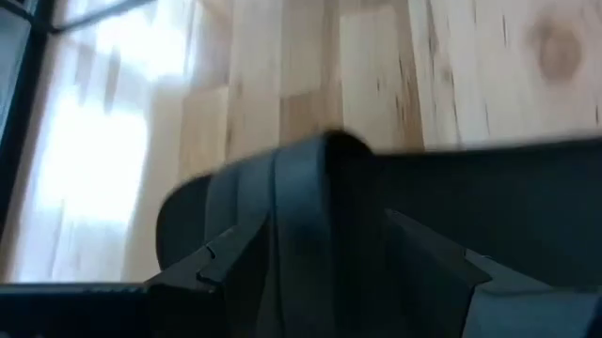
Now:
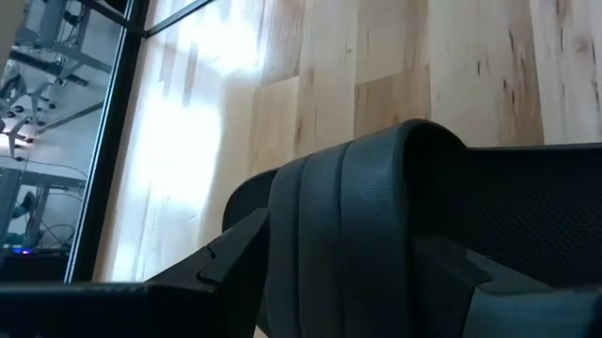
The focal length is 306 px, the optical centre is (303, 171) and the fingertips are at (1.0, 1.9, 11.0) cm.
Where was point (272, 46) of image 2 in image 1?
[200, 56]
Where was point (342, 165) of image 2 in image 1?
[275, 170]
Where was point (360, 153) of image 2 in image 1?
[291, 159]
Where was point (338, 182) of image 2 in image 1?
[272, 185]
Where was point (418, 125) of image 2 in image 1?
[335, 134]
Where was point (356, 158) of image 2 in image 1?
[287, 163]
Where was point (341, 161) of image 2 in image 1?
[274, 166]
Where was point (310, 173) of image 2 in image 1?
[246, 177]
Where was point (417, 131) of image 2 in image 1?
[334, 140]
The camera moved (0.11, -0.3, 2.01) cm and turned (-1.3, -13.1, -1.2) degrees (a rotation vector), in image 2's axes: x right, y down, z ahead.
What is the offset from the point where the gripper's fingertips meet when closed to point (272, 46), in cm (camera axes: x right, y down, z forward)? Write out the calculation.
In image 1: (200, 56)
Lens distortion: small
With the camera's turn undone = (200, 56) rotated by (1.3, 13.1, 1.2) degrees = (275, 52)
Parallax in y = 52 - 46 = 6 px, too small to triangulate
Estimated depth ≈ 24.5 cm
Right of the camera = (x - centre x) · depth / focal length = (272 - 303) · 24.5 / 306 = -2.5 cm
Down from the camera = (y - centre y) · depth / focal length = (46 - 171) · 24.5 / 306 = -10.0 cm
From the fingertips = (right, down, depth) - fingertips = (-2.5, -10.0, 24.5) - (1.0, 1.9, 11.0) = (-3.5, -11.9, 13.5) cm
Between the fingers? no
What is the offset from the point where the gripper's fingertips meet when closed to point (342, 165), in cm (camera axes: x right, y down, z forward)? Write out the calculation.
In image 1: (275, 170)
Lens distortion: small
With the camera's turn undone = (275, 170) rotated by (1.3, 13.1, 1.2) degrees = (345, 163)
Parallax in x = 345 - 342 = 3 px, too small to triangulate
Estimated depth ≈ 10.3 cm
Right of the camera = (x - centre x) · depth / focal length = (342 - 303) · 10.3 / 306 = 1.3 cm
Down from the camera = (y - centre y) · depth / focal length = (165 - 171) · 10.3 / 306 = -0.2 cm
From the fingertips = (right, down, depth) - fingertips = (1.3, -0.2, 10.3) - (1.0, 1.9, 11.0) = (0.3, -2.1, -0.7) cm
Between the fingers? no
